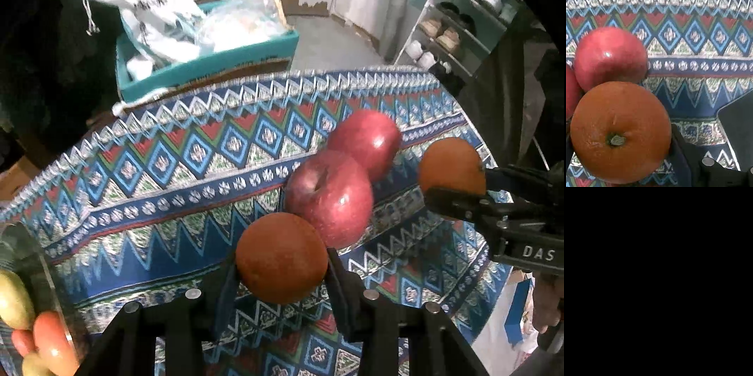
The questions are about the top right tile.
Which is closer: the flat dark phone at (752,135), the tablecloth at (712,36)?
the flat dark phone
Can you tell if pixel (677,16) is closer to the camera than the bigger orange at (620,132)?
no
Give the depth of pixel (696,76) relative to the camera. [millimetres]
about 207 mm
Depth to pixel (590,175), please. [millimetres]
about 164 mm
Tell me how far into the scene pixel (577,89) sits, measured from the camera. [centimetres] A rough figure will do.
about 16 cm
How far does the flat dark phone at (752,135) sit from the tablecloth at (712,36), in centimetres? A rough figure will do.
about 13 cm
